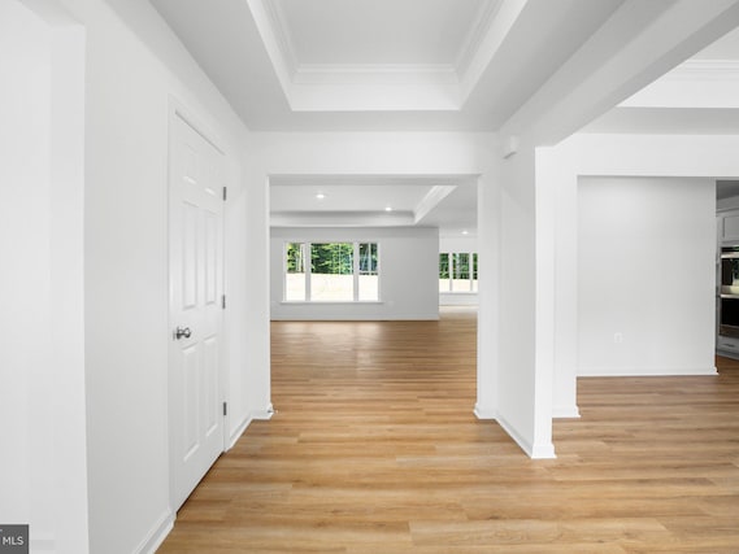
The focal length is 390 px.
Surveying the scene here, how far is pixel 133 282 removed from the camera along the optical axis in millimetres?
1604

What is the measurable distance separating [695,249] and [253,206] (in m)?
5.21

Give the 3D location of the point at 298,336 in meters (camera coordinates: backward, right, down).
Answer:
(-7.68, -1.44, 1.19)

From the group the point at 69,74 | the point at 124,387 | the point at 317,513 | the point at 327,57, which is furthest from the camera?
the point at 327,57

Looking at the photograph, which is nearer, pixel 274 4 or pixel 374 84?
pixel 274 4

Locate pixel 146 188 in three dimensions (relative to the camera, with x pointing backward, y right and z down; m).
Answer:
(-1.71, -1.01, -0.40)

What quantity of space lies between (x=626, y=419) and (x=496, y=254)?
1.82 metres

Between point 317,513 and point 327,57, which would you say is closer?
point 317,513

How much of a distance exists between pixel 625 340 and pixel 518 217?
9.67ft

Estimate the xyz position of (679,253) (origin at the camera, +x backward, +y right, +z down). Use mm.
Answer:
(-4863, 3763, -285)

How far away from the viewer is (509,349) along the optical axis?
125 inches

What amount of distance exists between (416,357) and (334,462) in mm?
3481

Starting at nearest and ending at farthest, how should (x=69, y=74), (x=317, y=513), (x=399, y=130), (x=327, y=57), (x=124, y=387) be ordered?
1. (x=69, y=74)
2. (x=124, y=387)
3. (x=317, y=513)
4. (x=327, y=57)
5. (x=399, y=130)

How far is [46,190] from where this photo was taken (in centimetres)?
146

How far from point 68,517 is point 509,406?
2.85 meters

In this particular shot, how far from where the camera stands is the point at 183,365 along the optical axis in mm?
2089

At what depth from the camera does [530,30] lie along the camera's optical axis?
1.98m

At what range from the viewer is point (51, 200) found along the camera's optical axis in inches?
51.2

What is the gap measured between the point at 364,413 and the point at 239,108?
9.04ft

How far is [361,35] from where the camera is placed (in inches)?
96.6

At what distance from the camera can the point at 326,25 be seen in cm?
233

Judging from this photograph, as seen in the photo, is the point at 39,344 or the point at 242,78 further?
the point at 242,78

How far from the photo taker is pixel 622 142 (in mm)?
3451
